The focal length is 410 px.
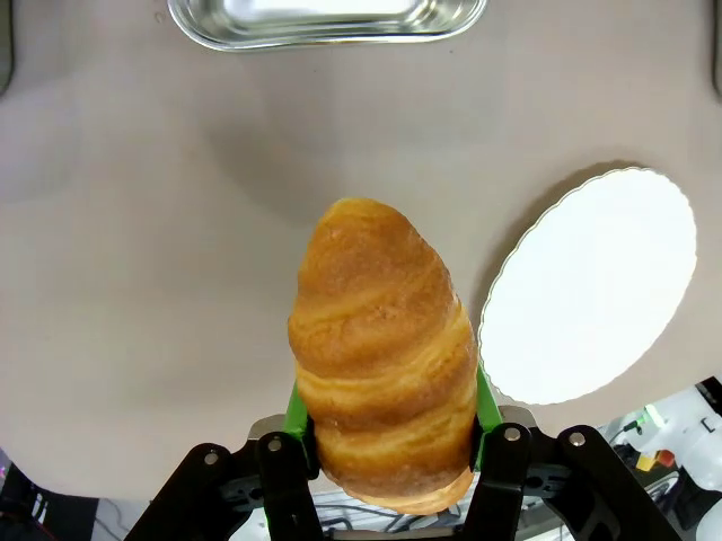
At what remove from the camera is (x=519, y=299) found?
0.27 meters

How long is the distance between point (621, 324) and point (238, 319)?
31.5 centimetres

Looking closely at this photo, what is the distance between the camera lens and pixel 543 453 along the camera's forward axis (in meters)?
0.09

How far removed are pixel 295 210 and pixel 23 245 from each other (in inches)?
7.32

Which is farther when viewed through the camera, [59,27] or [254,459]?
[59,27]

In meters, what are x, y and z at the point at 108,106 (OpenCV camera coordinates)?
(-0.134, -0.091, 0.176)

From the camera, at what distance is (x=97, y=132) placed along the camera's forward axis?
18.2 centimetres

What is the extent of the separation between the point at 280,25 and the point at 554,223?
20.0 centimetres

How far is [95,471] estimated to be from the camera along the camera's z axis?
322 millimetres

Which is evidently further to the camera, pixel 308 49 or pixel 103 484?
pixel 103 484

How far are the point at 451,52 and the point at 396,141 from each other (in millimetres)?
59

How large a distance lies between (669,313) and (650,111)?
0.658ft

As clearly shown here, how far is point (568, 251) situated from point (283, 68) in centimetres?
21.7

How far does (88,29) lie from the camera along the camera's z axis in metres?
0.15

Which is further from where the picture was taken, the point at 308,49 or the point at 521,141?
the point at 521,141

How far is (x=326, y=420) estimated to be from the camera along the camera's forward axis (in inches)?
4.28

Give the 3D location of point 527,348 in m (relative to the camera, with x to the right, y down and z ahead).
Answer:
(0.131, 0.057, 0.301)

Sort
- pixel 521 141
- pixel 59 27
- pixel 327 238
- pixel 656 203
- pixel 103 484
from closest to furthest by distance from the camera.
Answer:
pixel 327 238
pixel 59 27
pixel 521 141
pixel 656 203
pixel 103 484

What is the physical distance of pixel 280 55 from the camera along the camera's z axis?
18.2 centimetres

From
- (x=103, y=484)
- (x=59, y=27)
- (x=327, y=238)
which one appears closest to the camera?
(x=327, y=238)

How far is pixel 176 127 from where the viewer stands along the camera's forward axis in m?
0.19

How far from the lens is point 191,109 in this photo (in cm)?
18.7

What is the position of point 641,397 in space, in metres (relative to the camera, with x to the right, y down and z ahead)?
(0.343, 0.148, 0.404)
